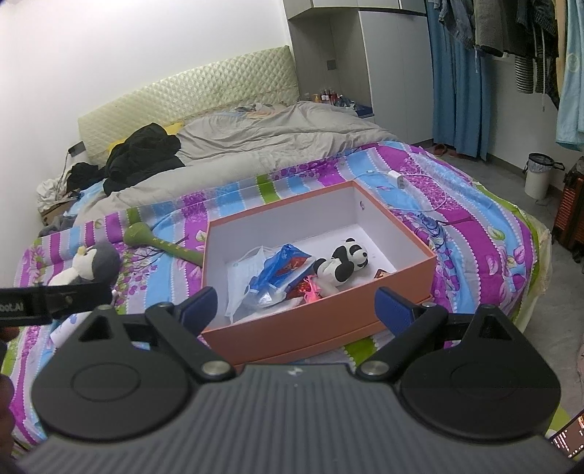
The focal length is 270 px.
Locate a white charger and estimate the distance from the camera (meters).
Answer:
[397, 179], 0.747 meters

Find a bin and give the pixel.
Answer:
(539,174)

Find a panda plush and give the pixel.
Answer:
(343, 263)

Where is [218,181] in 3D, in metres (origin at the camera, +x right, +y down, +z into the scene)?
(-0.262, -0.149, 0.877)

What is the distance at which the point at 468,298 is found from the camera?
0.392 meters

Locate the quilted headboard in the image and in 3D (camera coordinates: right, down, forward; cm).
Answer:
(189, 98), at (-82.3, -97.6, 181.0)

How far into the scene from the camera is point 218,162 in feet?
3.070

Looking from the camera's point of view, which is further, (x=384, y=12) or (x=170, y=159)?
(x=384, y=12)

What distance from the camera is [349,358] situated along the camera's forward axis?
373mm

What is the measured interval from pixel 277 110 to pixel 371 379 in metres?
1.541

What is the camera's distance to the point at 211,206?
0.837m

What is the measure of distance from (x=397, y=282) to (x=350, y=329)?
9.8 centimetres

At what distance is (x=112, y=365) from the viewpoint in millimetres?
48

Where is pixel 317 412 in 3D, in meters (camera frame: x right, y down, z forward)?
(0.004, 0.036, 0.043)

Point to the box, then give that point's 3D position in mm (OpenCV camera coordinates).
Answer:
(321,327), at (33, 140, 350)

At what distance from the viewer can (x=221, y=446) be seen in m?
0.033

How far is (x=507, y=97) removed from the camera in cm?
149.4

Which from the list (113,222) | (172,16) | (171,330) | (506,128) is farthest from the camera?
(506,128)

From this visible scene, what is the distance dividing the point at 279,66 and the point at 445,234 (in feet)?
6.420

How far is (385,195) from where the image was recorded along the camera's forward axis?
2.412ft

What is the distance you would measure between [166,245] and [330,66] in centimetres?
209.5

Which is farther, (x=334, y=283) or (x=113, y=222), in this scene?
(x=113, y=222)
